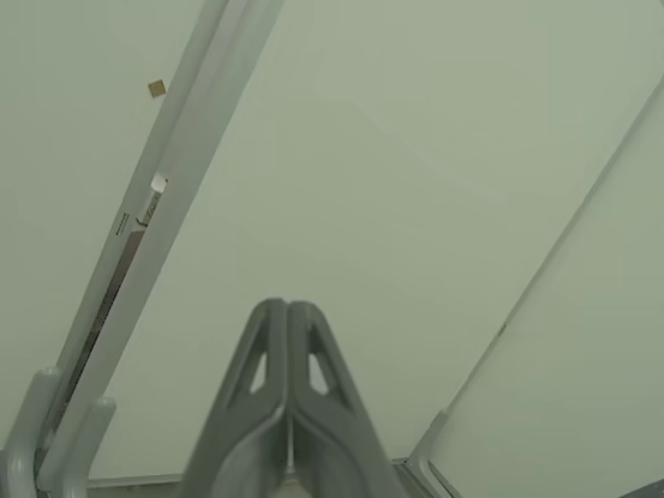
(1) what's the real distance the point at <269, 222> to the point at <383, 10>
No need to be exact.
Solution: 34 centimeters.
(2) Guess how far the point at <383, 10> is from the lens. No need to be exact.
Solution: 80 centimeters.
(3) What's the length of the vector from the point at <247, 109> to the point at <25, 401>? No need to be exact.
Solution: 52 centimeters.
